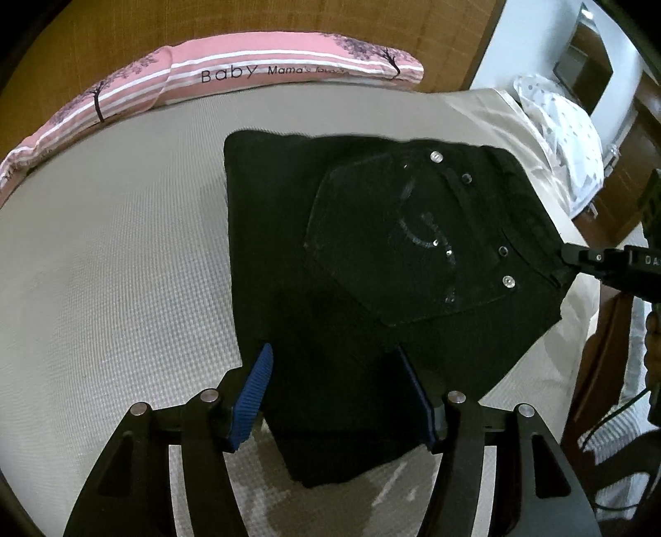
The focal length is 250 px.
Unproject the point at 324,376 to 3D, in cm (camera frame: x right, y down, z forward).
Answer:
(-0.3, 4.6, 11.6)

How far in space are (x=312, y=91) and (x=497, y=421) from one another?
483mm

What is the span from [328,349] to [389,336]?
3.2 cm

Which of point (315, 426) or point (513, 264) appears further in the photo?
point (513, 264)

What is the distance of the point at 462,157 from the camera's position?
17.6 cm

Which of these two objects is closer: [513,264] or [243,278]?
[243,278]

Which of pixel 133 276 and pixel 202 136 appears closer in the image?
pixel 133 276

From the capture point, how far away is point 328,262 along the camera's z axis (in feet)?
0.447

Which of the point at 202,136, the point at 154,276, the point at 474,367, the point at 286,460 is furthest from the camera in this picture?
the point at 202,136

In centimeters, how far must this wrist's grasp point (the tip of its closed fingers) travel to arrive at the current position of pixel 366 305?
2.9

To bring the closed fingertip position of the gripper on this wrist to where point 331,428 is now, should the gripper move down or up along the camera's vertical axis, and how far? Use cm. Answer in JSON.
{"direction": "down", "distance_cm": 3.6}

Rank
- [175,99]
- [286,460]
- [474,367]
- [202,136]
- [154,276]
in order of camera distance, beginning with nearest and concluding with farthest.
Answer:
[286,460], [474,367], [154,276], [202,136], [175,99]

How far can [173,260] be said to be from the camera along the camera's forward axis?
0.154 metres

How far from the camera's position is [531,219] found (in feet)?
0.547

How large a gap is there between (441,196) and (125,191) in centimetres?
28.3

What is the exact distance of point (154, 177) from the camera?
0.192 metres

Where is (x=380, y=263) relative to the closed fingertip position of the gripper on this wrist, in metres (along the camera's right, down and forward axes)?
(0.028, -0.044, 0.011)

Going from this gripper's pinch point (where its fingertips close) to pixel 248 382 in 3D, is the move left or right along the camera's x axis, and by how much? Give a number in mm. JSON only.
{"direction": "left", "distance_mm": 29}

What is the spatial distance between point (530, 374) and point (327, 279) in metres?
0.177

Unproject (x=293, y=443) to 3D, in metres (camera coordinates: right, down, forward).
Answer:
(-0.018, 0.078, 0.104)

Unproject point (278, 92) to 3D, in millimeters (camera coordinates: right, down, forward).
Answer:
(-87, -313, 333)

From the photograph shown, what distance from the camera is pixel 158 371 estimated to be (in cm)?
11.6

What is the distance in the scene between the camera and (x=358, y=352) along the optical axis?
0.121 metres

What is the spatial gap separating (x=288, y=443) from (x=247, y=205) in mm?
131

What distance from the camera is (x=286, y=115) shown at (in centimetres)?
28.5

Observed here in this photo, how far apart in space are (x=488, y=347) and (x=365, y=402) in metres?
0.082

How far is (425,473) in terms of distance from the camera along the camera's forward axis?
106 millimetres
